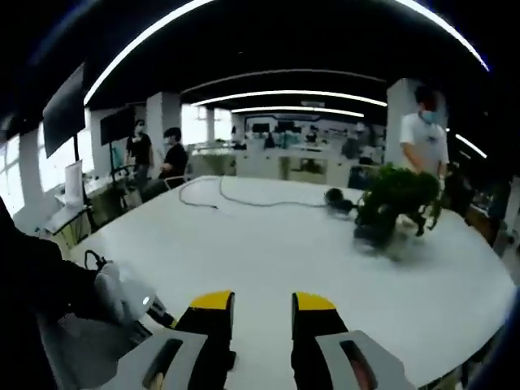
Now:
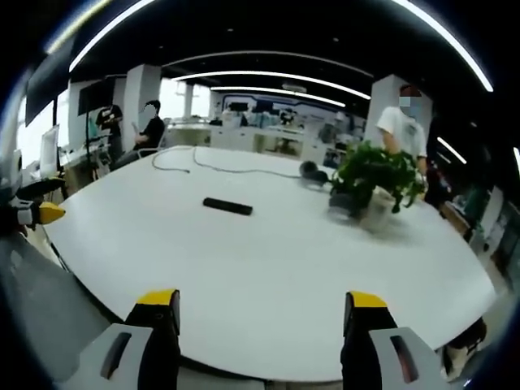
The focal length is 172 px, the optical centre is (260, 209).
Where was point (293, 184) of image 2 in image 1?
[320, 215]
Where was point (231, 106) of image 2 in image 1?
[254, 128]
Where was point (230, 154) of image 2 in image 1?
[256, 184]
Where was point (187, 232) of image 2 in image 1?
[219, 275]
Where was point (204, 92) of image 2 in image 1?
[225, 115]
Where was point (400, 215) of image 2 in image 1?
[424, 236]
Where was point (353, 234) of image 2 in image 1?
[380, 264]
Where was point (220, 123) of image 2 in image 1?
[244, 147]
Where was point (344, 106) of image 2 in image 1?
[363, 115]
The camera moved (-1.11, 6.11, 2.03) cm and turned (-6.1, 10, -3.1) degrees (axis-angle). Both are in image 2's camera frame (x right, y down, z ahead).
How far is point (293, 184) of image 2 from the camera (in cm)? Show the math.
Match in image 1: (320, 215)
Lens distortion: small
Corrected for the turn = (320, 215) rotated by (6.1, -10, 3.1) degrees = (288, 199)
Parallax in y = 199 - 184 = 15 px
Pixels from centre = 199 - 209 = -10 px
Depth = (focal length * move down - pixels from centre * move ahead) / parallax = (172 * 6.11 - (-10) * 2.03) / 15 = (1050.92 - (-20.3)) / 15 = 1071.22 / 15 = 71.4 cm
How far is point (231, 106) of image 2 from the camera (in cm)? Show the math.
Match in image 1: (254, 128)
Lens distortion: too large to triangulate
Estimated depth: about 331.1 cm
